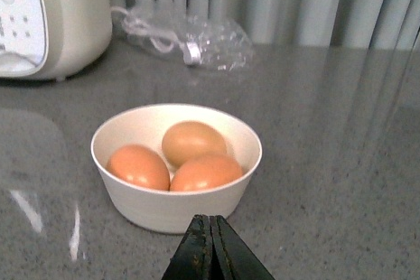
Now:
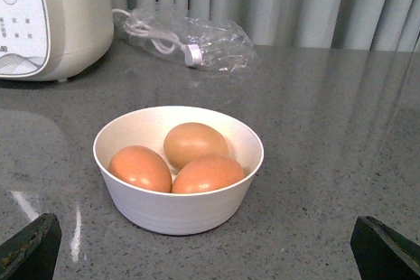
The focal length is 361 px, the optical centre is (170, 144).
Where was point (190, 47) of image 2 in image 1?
[188, 46]
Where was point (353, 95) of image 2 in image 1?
[352, 93]
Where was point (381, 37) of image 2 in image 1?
[380, 35]
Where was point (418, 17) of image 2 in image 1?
[417, 16]
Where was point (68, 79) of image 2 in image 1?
[66, 78]
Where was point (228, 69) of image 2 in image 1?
[227, 67]
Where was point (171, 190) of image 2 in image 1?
[169, 188]
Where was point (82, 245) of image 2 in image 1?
[80, 244]
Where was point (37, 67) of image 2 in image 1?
[35, 65]
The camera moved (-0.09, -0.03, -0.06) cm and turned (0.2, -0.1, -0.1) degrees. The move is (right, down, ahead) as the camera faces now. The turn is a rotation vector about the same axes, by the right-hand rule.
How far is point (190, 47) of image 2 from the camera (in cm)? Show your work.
Same point in image 1: (188, 46)
Lens distortion: small
Without the rotation = (188, 46) rotated by (-0.2, 0.1, 0.1) degrees = (189, 47)
Disparity in x = 189 − 190 = -1 px, too small to triangulate
Estimated depth ≈ 52.8 cm
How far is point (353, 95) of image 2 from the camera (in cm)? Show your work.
Same point in image 1: (352, 93)
Lens distortion: small
Without the rotation = (352, 93) rotated by (-0.2, 0.1, 0.1) degrees = (353, 95)
Disparity in x = 353 − 353 = 0 px, too small to triangulate
Estimated depth ≈ 46.2 cm
